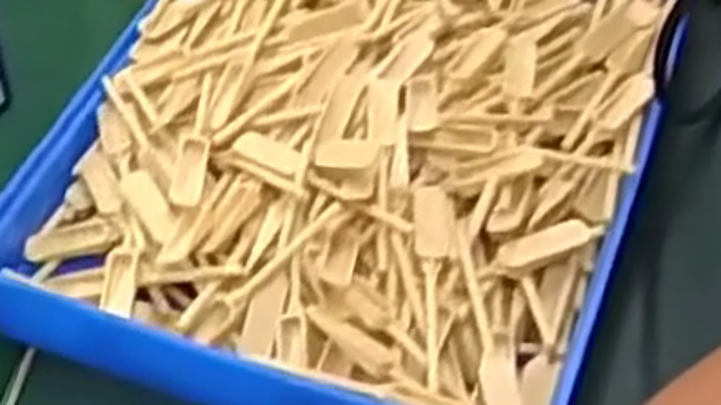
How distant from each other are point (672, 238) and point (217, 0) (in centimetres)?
23.2

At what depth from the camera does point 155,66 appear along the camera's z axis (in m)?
0.563

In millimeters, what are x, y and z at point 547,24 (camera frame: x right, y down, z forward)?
(82, -79, 578)

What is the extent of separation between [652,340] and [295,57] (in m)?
0.200

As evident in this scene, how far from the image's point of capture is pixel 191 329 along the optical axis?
0.483 metres

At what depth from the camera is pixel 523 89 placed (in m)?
0.554

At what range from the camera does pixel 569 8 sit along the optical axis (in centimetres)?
59.1

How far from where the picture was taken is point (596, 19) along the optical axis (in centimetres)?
58.9

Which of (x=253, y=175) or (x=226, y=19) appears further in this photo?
(x=226, y=19)

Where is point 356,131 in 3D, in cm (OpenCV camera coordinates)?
(-0.2, -2.9, 53.4)

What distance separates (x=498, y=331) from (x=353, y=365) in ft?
0.188

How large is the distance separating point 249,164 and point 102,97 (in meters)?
0.084

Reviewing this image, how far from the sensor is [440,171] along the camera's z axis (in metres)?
0.515

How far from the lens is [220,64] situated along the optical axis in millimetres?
560

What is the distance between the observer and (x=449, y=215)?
0.516 m

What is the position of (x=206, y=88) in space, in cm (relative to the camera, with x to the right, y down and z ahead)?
(-6.7, -4.9, 55.2)

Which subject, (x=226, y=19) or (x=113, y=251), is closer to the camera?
(x=113, y=251)

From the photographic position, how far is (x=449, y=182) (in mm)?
515

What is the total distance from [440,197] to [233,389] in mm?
115

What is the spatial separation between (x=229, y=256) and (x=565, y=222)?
0.428 ft

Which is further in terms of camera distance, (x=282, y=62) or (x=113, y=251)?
(x=282, y=62)
